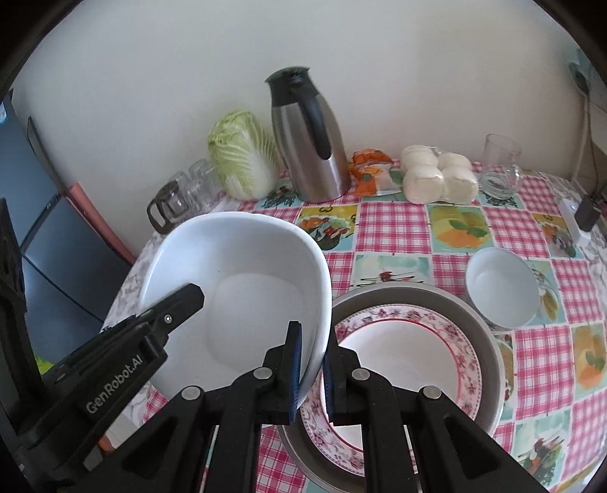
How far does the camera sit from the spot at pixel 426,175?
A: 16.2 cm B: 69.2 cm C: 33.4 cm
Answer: C
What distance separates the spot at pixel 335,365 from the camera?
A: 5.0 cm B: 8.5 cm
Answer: B
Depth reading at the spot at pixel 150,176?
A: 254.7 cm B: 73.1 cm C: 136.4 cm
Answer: B
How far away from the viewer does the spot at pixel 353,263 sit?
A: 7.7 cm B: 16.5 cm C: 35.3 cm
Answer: C
